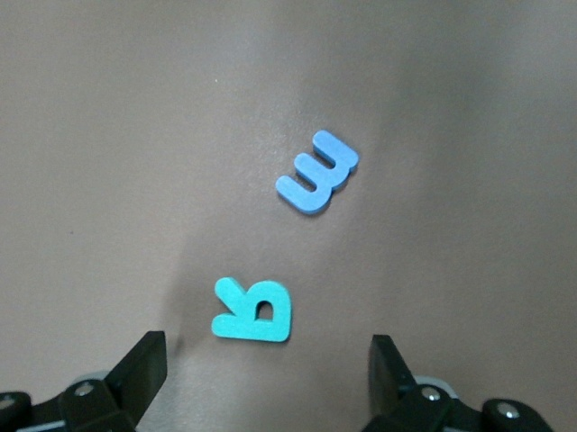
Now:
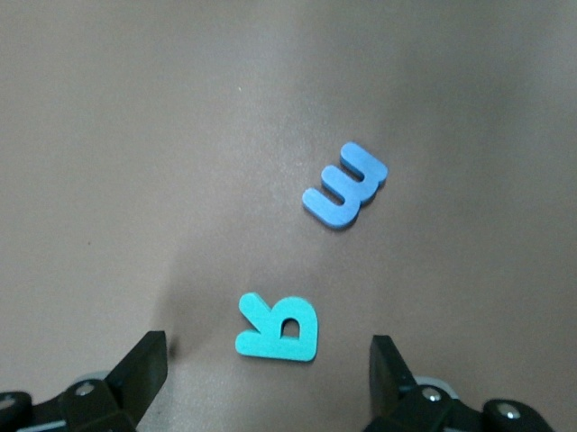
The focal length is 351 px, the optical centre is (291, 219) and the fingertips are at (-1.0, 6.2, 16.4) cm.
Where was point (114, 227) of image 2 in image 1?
[97, 216]
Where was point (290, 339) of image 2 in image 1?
[264, 321]
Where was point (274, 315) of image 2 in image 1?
[249, 298]
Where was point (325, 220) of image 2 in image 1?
[298, 206]
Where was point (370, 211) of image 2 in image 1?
[343, 197]
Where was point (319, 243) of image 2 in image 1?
[293, 228]
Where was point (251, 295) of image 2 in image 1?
[226, 279]
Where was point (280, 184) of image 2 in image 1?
[256, 172]
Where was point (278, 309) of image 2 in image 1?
[252, 292]
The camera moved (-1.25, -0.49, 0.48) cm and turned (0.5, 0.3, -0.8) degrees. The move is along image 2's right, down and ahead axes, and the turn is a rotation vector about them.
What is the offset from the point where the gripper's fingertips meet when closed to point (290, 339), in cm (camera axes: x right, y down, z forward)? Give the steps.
In image 1: (264, 321)
Lens distortion: small
Without the rotation = (264, 321) rotated by (-0.5, -0.3, 0.8) degrees = (261, 324)
Shift in x = 261 - 290 = -29 px
Pixels from centre = 261 - 291 = -30 px
Depth = (focal length × move right - pixels from centre × move ahead) / shift = (351 × (-1.25) - (-30) × 0.48) / (-29) = (-438.75 - (-14.4)) / (-29) = -424.35 / (-29) = 14.6 cm
Right of the camera = (x - centre x) × depth / focal length = (290 - 291) × 14.6 / 351 = 0.0 cm
Down from the camera = (y - centre y) × depth / focal length = (339 - 219) × 14.6 / 351 = 5.0 cm
From the fingertips = (right, down, depth) - fingertips = (0.0, 5.0, 14.6) - (-1.0, 6.2, 16.4) = (1.0, -1.2, -1.8) cm
Would closing now pinch that exact spot? maybe
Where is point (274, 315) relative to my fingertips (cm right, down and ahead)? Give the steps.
In image 1: (249, 298)
Lens distortion: small
Without the rotation = (249, 298) rotated by (-0.5, -0.3, 0.8) degrees = (246, 301)
Shift in x = 246 - 274 = -28 px
Pixels from centre = 246 - 291 = -45 px
Depth = (focal length × move right - pixels from centre × move ahead) / shift = (351 × (-1.25) - (-45) × 0.48) / (-28) = (-438.75 - (-21.6)) / (-28) = -417.15 / (-28) = 14.9 cm
Right of the camera = (x - centre x) × depth / focal length = (274 - 291) × 14.9 / 351 = -0.7 cm
Down from the camera = (y - centre y) × depth / focal length = (315 - 219) × 14.9 / 351 = 4.1 cm
From the fingertips = (right, down, depth) - fingertips = (-0.7, 4.1, 14.9) - (-1.0, 6.2, 16.4) = (0.3, -2.1, -1.5) cm
Would closing now pinch that exact spot? no
